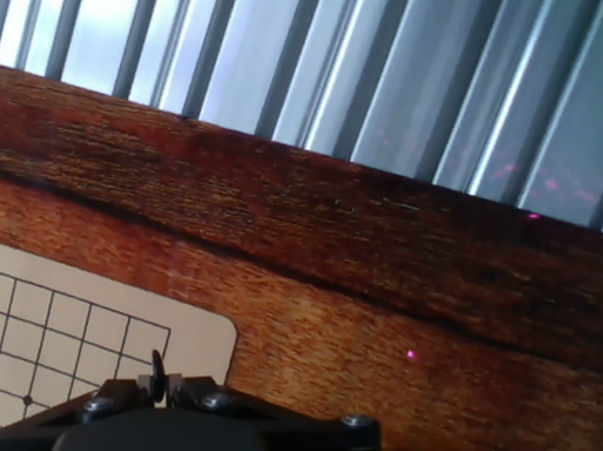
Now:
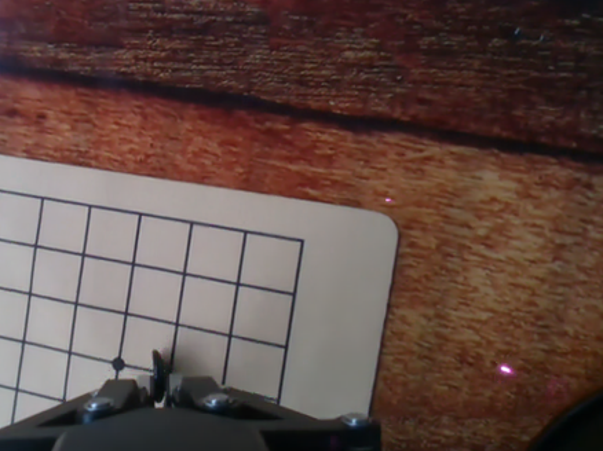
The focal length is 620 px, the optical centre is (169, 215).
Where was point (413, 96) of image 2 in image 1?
[258, 237]
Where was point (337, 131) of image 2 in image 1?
[203, 252]
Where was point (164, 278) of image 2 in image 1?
[67, 341]
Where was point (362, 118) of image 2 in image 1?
[222, 246]
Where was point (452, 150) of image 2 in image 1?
[281, 280]
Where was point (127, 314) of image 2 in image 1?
[37, 364]
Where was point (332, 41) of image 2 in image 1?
[205, 185]
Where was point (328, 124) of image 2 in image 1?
[197, 246]
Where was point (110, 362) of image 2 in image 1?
[22, 398]
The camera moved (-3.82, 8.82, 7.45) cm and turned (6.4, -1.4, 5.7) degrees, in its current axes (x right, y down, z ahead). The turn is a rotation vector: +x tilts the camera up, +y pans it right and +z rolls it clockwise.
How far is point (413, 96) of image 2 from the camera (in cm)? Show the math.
Match in image 1: (258, 237)
Lens distortion: small
Corrected for the turn = (258, 237) rotated by (-6.4, 1.4, -5.7) degrees = (280, 297)
Parallax in y = 297 - 96 = 201 px
Pixels from centre = 297 - 215 = 82 px
Depth = (focal length · move down - pixels from centre · move ahead) / parallax = (620 · 8.82 - 82 · 7.45) / 201 = (5468.4 - 610.9) / 201 = 4857.5 / 201 = 24.2 cm
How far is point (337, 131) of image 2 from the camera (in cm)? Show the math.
Match in image 1: (203, 252)
Lens distortion: small
Corrected for the turn = (203, 252) rotated by (-6.4, 1.4, -5.7) degrees = (226, 318)
Parallax in y = 318 - 131 = 187 px
Pixels from centre = 318 - 215 = 103 px
Depth = (focal length · move down - pixels from centre · move ahead) / parallax = (620 · 8.82 - 103 · 7.45) / 187 = (5468.4 - 767.35) / 187 = 4701.05 / 187 = 25.1 cm
